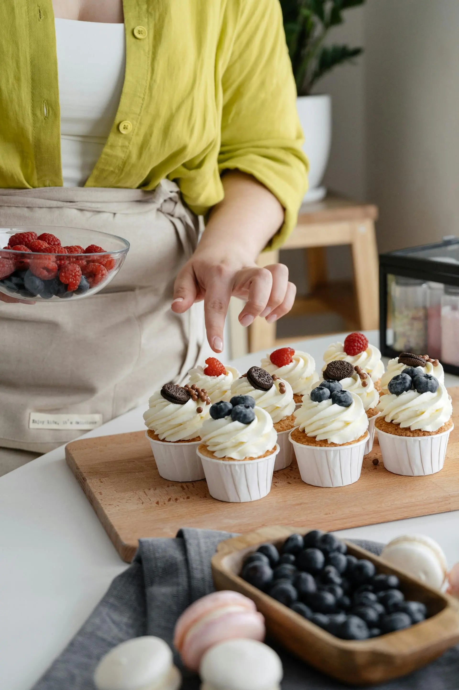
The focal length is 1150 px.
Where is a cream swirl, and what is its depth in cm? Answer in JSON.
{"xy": [332, 420], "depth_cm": 90.7}
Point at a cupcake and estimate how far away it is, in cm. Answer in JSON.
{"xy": [414, 424], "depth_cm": 91.5}
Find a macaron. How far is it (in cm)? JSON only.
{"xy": [216, 624], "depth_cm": 64.6}
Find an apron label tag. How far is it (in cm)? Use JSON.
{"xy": [64, 421], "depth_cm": 105.9}
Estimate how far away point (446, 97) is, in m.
1.81
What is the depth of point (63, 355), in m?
1.06
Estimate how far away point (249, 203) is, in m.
1.15
